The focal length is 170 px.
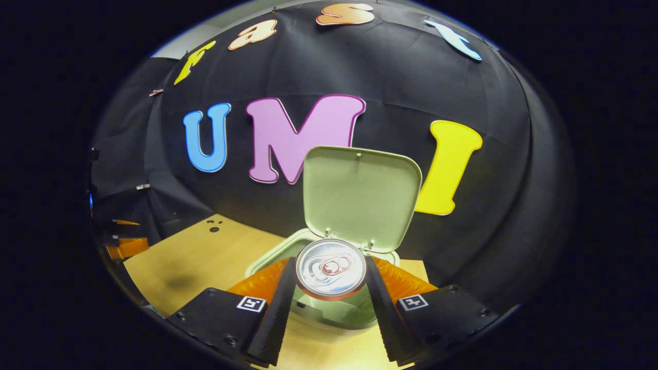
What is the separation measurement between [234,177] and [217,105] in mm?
329

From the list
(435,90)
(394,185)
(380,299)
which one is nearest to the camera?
(380,299)

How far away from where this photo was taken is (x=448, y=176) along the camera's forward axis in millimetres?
353

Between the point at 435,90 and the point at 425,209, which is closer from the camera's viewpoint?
the point at 435,90

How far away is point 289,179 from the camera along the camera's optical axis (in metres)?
0.50

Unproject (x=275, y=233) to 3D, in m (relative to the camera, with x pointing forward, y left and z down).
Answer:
(0.701, 0.250, 0.224)

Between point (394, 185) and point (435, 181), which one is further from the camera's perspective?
point (435, 181)

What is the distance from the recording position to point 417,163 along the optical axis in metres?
0.37

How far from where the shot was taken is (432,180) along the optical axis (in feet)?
1.23

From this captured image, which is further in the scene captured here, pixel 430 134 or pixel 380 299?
pixel 430 134

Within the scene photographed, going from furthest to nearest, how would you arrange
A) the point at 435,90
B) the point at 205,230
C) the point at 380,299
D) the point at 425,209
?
the point at 205,230
the point at 425,209
the point at 435,90
the point at 380,299

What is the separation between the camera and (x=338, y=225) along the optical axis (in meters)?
0.30

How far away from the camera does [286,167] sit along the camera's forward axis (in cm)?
48.3

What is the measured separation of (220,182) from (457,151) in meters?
0.86

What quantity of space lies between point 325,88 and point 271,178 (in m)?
0.36

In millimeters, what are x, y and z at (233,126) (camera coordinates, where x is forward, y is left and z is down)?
(452, 329, -248)

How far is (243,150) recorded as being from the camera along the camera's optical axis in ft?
1.62

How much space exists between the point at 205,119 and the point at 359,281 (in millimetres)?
726

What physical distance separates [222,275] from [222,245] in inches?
8.14

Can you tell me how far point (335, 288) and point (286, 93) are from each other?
49.4cm

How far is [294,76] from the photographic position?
13.73 inches

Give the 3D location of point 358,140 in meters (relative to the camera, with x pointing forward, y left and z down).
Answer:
(0.393, -0.071, -0.141)

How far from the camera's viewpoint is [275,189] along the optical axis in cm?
54.1
